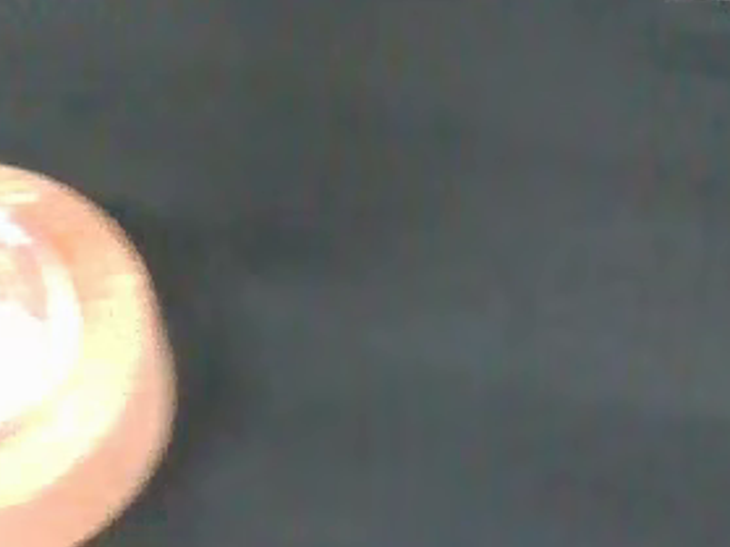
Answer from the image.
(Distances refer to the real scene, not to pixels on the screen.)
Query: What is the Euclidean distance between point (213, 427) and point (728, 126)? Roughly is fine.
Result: 14 centimetres
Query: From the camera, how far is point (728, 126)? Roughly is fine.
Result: 37 centimetres
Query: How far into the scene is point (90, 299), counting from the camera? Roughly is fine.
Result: 31 centimetres
